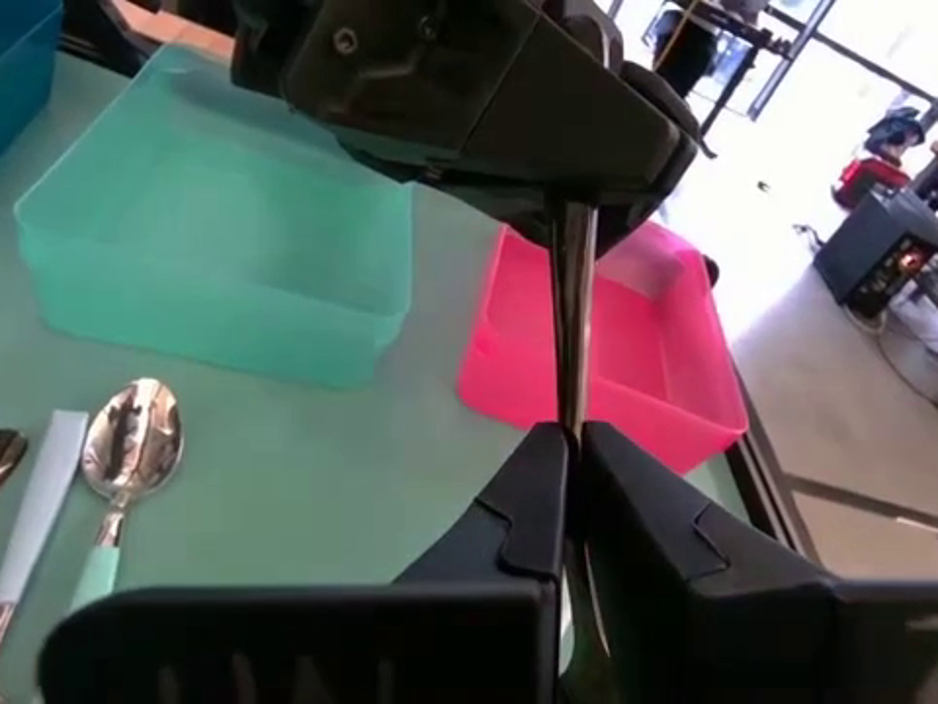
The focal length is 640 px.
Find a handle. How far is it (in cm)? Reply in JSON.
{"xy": [53, 472], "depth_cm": 27.0}
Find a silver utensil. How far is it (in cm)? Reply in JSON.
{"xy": [131, 450], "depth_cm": 28.2}
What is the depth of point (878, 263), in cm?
311.4
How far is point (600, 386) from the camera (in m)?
0.38
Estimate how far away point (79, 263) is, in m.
0.29
